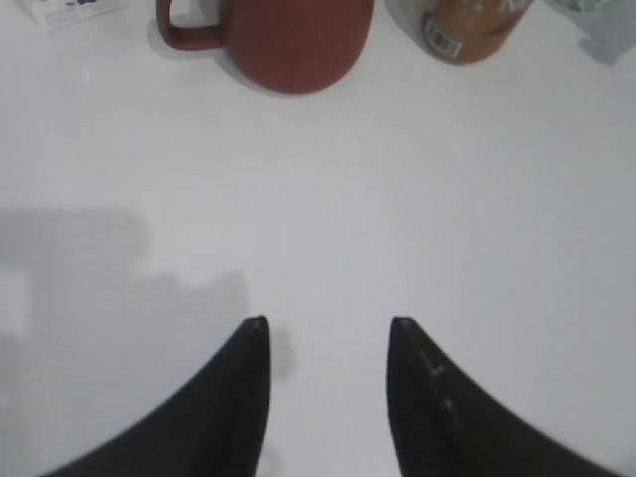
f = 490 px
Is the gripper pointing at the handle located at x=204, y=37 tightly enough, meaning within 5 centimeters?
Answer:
no
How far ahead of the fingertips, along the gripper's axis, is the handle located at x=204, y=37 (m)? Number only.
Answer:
0.207
